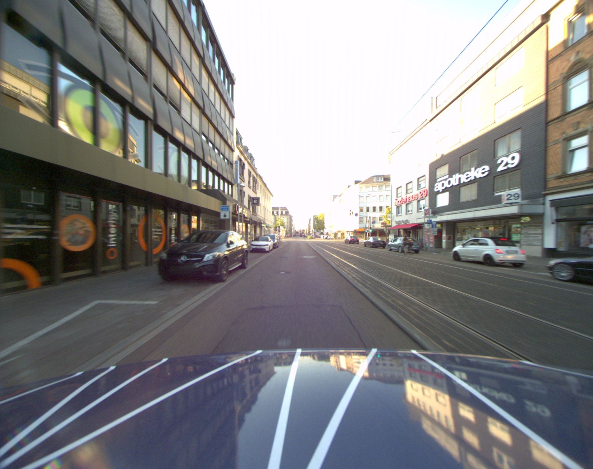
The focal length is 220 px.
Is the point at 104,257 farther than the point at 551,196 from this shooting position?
No

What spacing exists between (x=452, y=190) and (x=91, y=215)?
29036mm

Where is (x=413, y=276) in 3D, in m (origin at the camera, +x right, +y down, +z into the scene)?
(4.48, 1.60, 8.42)

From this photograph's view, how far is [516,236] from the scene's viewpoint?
1690 centimetres

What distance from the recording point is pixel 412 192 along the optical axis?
32.3 m

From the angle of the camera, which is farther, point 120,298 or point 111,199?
point 111,199

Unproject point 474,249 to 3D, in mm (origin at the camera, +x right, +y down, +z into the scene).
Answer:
(9818, 859, 12171)

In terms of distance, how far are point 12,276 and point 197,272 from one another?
404cm

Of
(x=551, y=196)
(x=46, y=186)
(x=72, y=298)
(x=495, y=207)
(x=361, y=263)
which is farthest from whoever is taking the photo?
(x=495, y=207)

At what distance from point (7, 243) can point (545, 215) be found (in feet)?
82.5

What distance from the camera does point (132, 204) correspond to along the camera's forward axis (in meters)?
9.79

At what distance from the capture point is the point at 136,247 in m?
9.93

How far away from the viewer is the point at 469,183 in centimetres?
2131

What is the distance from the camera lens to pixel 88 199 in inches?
290

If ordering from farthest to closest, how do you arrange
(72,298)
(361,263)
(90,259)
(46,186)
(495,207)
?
(495,207) → (361,263) → (90,259) → (46,186) → (72,298)

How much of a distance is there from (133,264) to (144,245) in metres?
1.01

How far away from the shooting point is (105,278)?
25.8 feet

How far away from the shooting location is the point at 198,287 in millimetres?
7045

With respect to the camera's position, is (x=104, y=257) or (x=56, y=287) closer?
(x=56, y=287)

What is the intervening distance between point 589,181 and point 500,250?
7.67 metres

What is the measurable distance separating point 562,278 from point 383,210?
59.0m

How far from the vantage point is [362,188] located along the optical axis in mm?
66268

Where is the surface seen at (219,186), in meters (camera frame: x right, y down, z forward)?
(-6.54, -4.01, 19.08)
